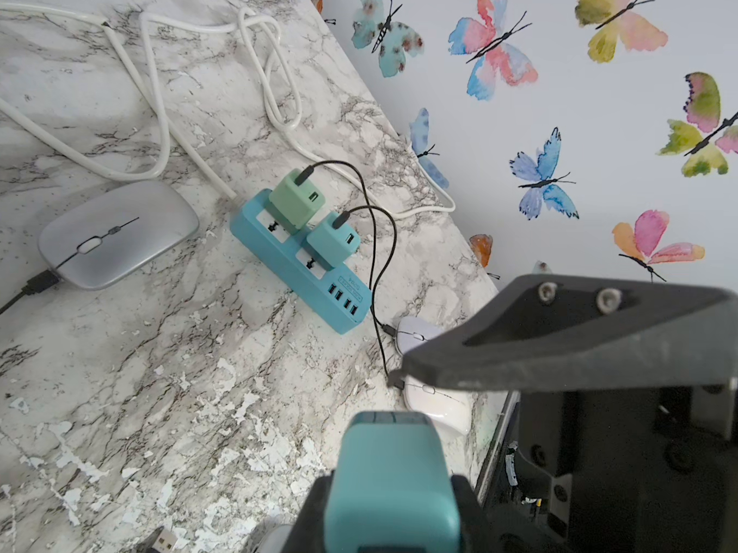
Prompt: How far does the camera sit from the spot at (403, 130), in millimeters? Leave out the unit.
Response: 721

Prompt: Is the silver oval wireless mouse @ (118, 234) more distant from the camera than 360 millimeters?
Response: nope

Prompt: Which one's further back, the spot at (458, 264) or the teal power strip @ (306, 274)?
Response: spot at (458, 264)

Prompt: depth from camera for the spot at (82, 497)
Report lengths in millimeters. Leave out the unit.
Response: 229

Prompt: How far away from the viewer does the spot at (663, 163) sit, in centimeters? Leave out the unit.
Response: 52.7

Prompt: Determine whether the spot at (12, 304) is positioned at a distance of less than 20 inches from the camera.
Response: yep

